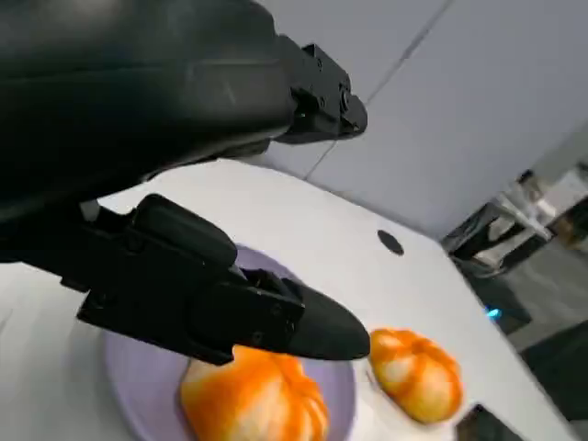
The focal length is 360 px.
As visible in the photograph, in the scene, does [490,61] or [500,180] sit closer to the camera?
[490,61]

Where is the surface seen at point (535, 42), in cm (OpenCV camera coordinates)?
(29.2, -22.3, 44.2)

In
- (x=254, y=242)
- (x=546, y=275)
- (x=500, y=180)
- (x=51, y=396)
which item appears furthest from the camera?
(x=546, y=275)

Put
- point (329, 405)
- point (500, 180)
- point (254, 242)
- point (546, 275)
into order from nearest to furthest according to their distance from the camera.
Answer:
point (329, 405) → point (254, 242) → point (500, 180) → point (546, 275)

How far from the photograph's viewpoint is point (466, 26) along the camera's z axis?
41.5cm

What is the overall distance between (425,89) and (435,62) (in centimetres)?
3.4

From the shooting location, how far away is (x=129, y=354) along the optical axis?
21.8 cm

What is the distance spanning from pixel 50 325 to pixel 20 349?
0.019 metres

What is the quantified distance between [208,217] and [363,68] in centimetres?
25.3

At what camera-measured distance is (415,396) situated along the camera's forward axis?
0.315m

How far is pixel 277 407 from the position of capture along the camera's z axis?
0.682 feet

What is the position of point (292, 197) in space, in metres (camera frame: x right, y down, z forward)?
(-0.009, -0.034, 0.494)

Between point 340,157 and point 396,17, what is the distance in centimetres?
18.4

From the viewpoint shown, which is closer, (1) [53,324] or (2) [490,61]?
(1) [53,324]

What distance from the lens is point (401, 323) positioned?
1.393 ft

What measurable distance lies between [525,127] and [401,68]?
22.9 cm

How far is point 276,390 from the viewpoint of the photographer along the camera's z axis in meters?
0.213

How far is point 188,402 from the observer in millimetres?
207

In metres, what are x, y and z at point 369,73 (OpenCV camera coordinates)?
(0.085, -0.180, 0.433)

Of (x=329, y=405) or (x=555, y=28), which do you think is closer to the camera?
(x=329, y=405)

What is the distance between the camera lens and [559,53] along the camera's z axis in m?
0.456

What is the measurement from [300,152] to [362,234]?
150mm

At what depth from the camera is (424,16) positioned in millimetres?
401
